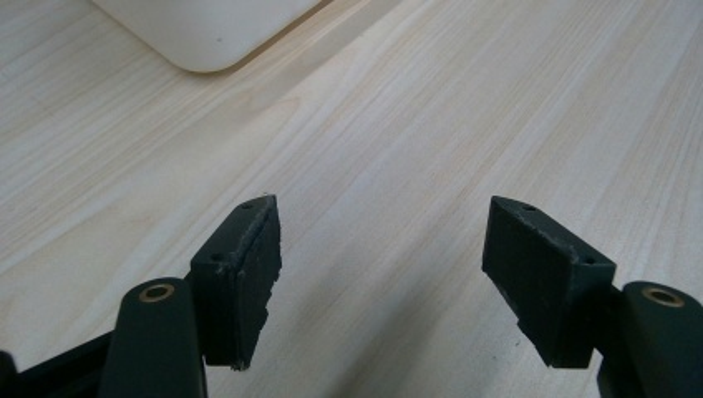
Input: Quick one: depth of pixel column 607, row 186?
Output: 5.7 inches
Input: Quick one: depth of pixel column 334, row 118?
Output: 6.4 inches
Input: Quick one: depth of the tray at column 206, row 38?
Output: 6.0 inches
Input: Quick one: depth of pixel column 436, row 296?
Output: 5.0 inches
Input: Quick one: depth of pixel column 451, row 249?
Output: 5.3 inches
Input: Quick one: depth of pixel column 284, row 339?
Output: 4.7 inches
